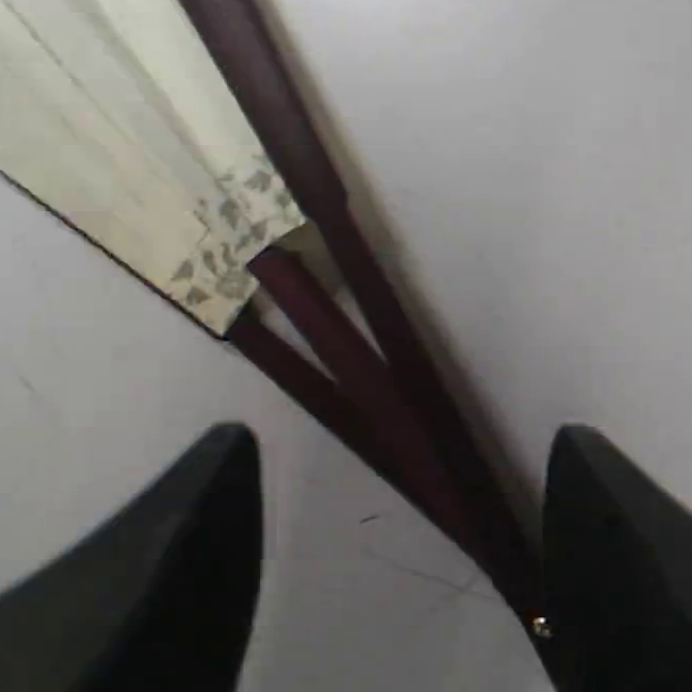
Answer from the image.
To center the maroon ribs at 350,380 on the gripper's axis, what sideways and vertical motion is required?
0.5 in to the left, then 1.7 in down
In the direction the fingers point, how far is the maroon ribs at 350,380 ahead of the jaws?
approximately 4.7 in
